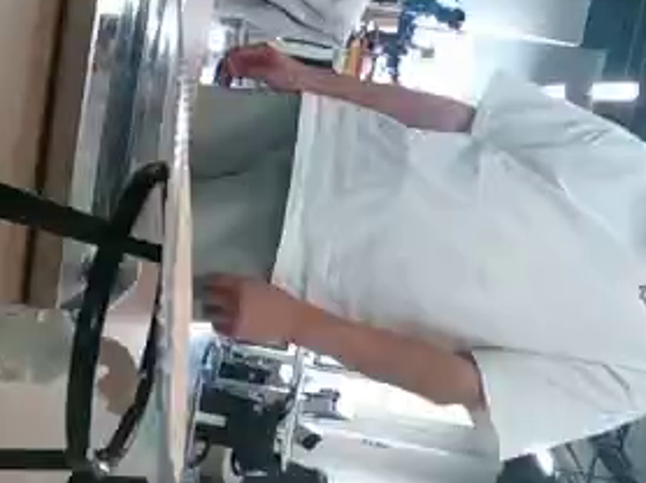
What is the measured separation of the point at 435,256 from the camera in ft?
4.062

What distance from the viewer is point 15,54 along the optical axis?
422mm

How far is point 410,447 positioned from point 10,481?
22.278 ft

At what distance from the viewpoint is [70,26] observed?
47.0 centimetres

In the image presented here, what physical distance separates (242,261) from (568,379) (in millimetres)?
470

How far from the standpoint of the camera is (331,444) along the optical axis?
23.434 ft

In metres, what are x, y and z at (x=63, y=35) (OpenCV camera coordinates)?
(-0.141, -0.112, 0.479)

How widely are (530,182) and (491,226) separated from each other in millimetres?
85

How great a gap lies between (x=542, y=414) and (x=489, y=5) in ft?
19.104

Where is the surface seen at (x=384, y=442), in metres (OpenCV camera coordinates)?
(0.474, 1.585, 7.157)

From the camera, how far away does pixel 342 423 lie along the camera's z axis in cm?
724.2

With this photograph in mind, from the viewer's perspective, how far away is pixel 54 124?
0.480 metres

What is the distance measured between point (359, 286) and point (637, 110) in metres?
5.798

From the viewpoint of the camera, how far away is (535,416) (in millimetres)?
1227

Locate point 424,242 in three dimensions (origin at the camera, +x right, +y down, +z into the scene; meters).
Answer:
(0.135, 0.001, 1.238)

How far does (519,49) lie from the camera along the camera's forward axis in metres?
6.596

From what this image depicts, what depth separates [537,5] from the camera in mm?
6622
